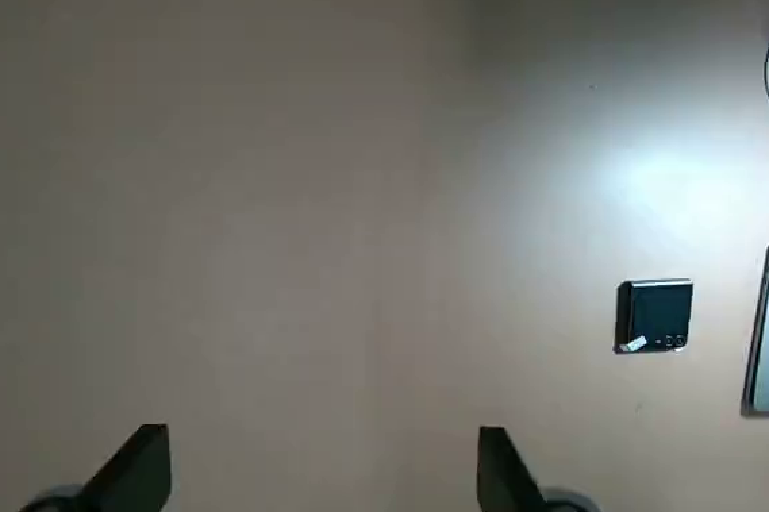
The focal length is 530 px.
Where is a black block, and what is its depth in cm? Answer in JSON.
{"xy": [656, 316], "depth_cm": 62.9}
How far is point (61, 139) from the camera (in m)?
0.597
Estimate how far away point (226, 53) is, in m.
0.580
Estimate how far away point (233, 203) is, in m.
0.610
